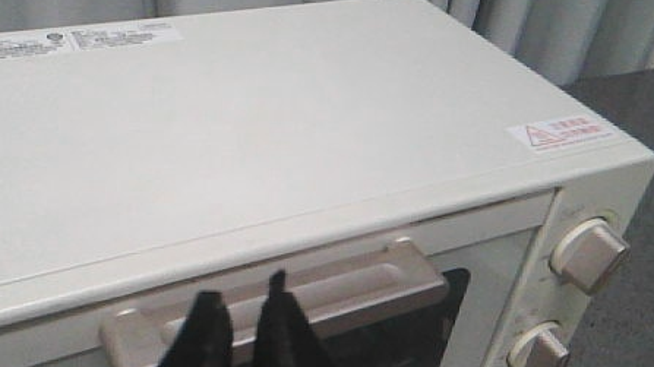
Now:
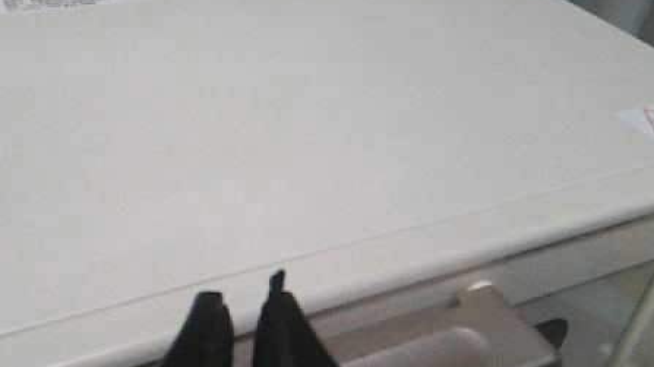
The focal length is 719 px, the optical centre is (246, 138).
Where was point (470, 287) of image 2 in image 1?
[395, 240]
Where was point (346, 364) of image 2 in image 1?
[313, 284]
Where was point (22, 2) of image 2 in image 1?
[89, 42]
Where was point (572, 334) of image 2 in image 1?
[474, 280]
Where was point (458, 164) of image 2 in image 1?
[393, 162]
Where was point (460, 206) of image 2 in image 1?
[390, 189]
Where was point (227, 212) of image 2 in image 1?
[240, 191]
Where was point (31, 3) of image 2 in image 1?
[96, 43]
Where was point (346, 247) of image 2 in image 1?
[315, 213]
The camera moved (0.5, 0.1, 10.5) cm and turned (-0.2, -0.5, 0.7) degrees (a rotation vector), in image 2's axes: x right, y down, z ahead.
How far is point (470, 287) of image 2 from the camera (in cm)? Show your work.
In image 1: (395, 240)
Lens distortion: small
With the camera's turn undone = (395, 240) rotated by (0.2, 0.5, -0.7) degrees = (403, 236)
Parallax in x = 403 - 470 = -67 px
Pixels from centre = 403 - 246 = 157 px
Depth = (focal length * move right - pixels from centre * move ahead) / parallax = (719 * 0.5 - 157 * 10.5) / (-67) = (359.5 - 1648.5) / (-67) = -1289 / (-67) = 19.2 cm
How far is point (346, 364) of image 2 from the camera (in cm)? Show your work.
In image 1: (313, 284)
Lens distortion: small
With the camera's turn undone = (313, 284) rotated by (0.2, 0.5, -0.7) degrees = (321, 281)
Parallax in y = 281 - 364 = -83 px
Pixels from centre = 281 - 138 = 143 px
Depth = (focal length * move down - pixels from centre * move ahead) / parallax = (719 * 0.1 - 143 * 10.5) / (-83) = (71.9 - 1501.5) / (-83) = -1429.6 / (-83) = 17.2 cm
